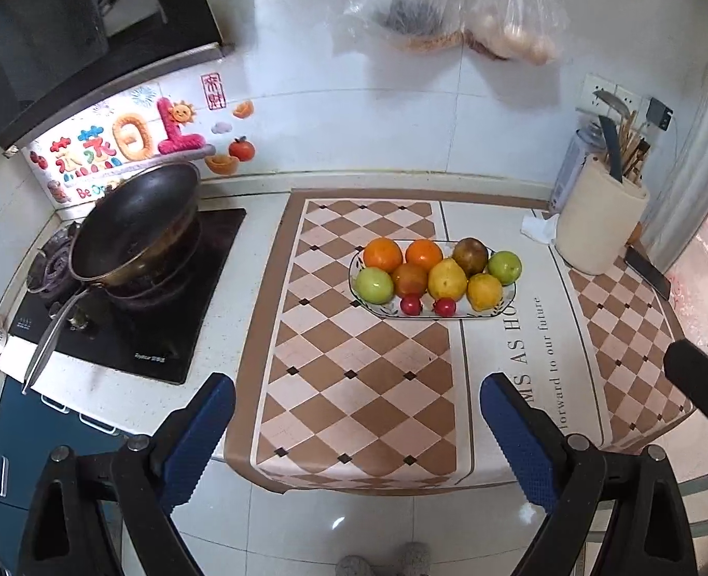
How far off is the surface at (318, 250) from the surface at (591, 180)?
0.524 m
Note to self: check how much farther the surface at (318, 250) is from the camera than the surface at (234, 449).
0.211 m
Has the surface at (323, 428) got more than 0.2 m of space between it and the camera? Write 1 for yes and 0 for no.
1
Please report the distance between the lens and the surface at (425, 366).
0.440 m
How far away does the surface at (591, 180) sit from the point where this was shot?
0.423 m
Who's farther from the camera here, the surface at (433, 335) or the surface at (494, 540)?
the surface at (494, 540)
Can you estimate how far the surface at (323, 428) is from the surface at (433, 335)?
0.211 m
